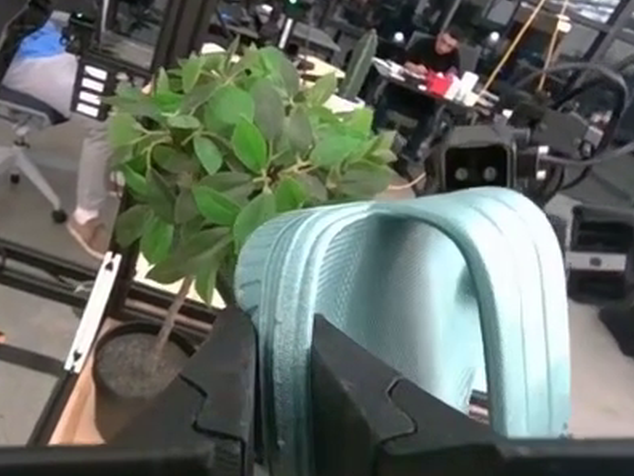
The range from the camera to pixel x=90, y=431 is 54 cm.
The depth of pixel x=469, y=28 is 476 cm.
Pixel x=594, y=398 appears at a camera distance of 285 cm.
Along the camera's viewing axis, pixel x=20, y=177 is 231 cm out.
Looking through the camera, pixel x=332, y=79 is about 45 cm away.
